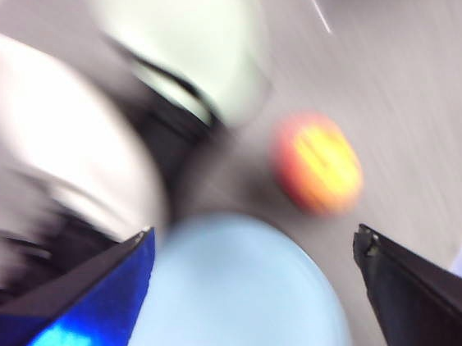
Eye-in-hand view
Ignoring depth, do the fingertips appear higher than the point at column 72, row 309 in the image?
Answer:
Yes.
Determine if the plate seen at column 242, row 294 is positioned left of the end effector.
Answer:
Yes
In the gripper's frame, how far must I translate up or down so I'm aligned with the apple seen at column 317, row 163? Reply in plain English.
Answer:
You'd move 4.5 cm down.
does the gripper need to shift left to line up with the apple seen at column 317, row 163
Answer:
No
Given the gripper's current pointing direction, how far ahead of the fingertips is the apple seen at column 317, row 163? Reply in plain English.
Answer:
About 19.7 cm.
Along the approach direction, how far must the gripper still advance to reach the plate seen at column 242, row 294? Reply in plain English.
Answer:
About 16.9 cm along the axis.
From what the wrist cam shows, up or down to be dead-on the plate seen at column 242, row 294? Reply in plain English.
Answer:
Nudge it down.
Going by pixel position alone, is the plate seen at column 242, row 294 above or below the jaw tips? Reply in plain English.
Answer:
In the photo, the plate seen at column 242, row 294 is below the jaw tips.
